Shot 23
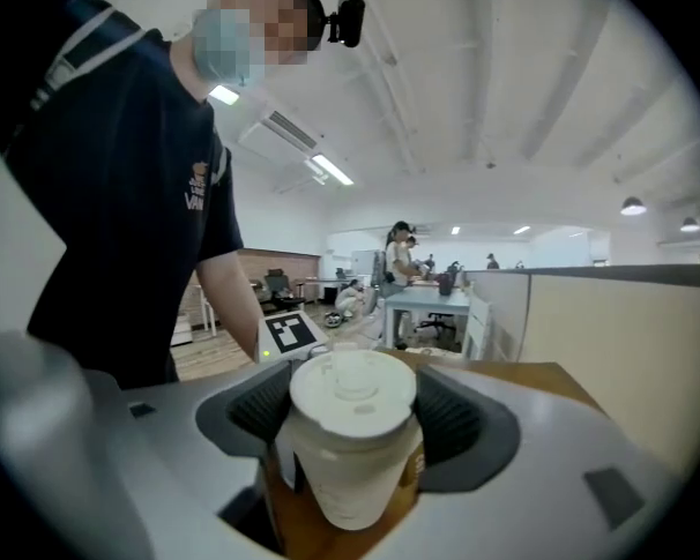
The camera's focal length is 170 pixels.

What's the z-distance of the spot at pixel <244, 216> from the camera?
3.02 m
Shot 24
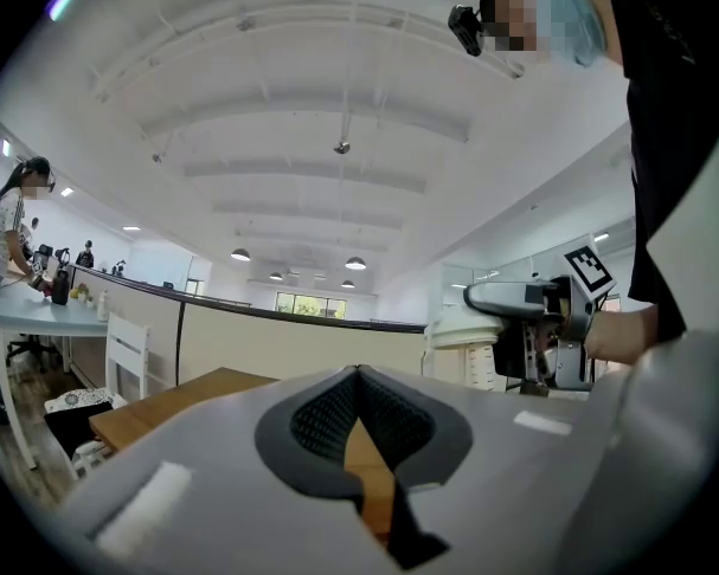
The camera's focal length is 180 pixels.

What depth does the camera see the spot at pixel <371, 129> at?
2.14 m
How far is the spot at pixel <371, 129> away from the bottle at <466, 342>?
3.16 m
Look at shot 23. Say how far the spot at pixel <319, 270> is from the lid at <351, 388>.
5.15 m
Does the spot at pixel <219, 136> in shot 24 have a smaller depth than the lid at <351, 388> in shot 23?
no
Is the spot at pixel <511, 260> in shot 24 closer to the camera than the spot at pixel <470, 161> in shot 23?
no
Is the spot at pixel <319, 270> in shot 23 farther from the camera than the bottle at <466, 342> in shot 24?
yes
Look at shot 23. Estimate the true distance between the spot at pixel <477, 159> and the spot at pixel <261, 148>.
4.27 m
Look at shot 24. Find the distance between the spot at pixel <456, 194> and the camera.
2.31 m
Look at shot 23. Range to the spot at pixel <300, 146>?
2.08 m
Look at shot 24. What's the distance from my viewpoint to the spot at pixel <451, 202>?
2.46 m
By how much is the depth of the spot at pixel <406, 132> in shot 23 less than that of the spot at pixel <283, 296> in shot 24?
3.56 m
